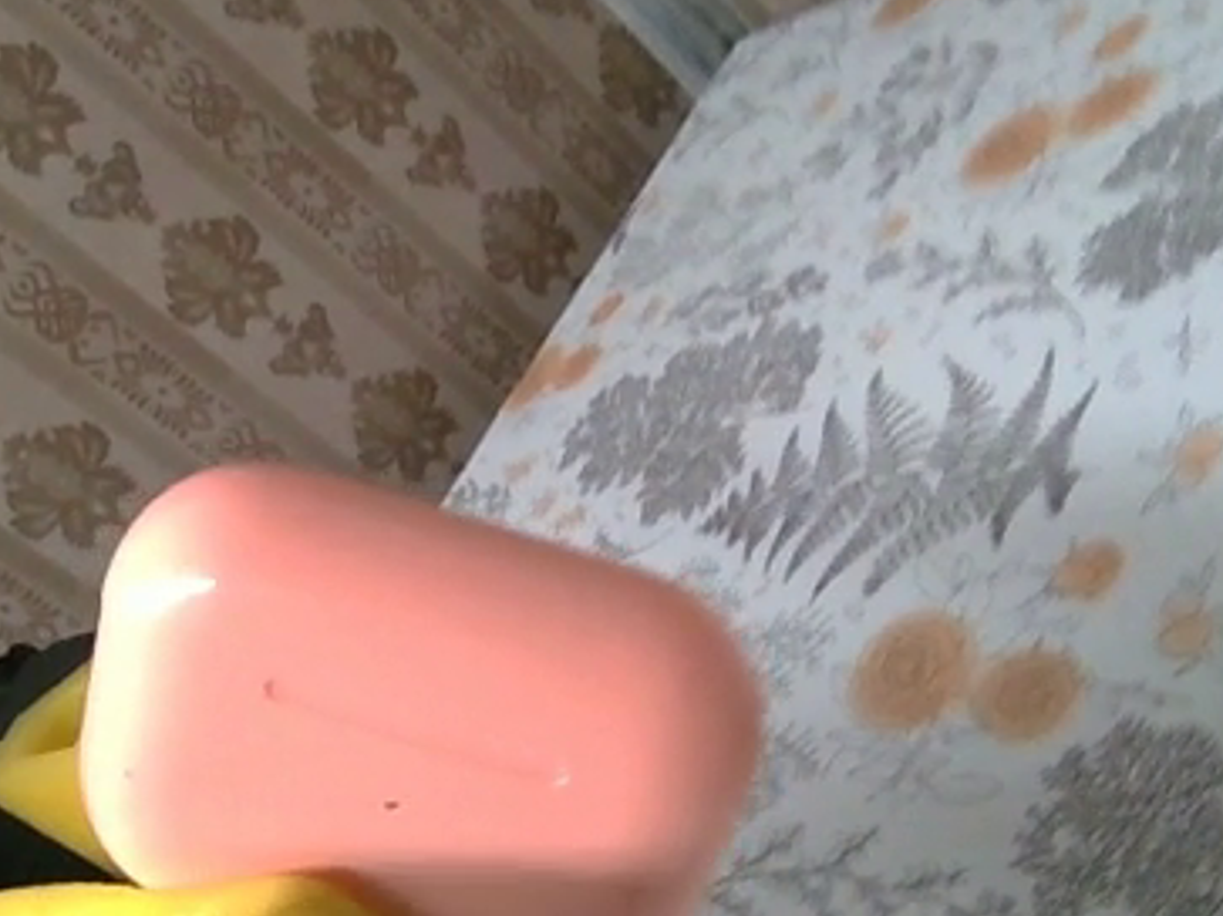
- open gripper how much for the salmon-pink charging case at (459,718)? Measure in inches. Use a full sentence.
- The salmon-pink charging case at (459,718) is roughly 1.3 in across.
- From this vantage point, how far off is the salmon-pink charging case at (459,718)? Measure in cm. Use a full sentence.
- The salmon-pink charging case at (459,718) sits 10.7 cm from the camera.
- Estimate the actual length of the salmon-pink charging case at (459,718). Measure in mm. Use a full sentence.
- The span of the salmon-pink charging case at (459,718) along its longest direction is 56 mm.
